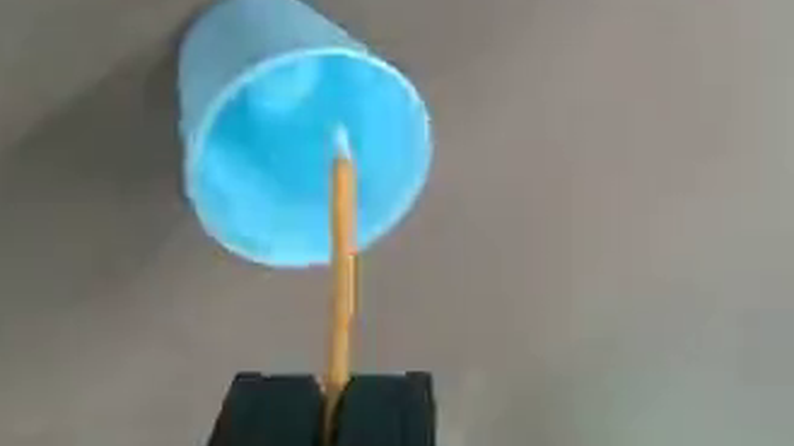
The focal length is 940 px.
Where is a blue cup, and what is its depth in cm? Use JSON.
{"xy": [266, 114], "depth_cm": 35.5}
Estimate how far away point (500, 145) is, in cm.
41.6
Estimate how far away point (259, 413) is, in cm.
13.0
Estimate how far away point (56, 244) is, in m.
0.359
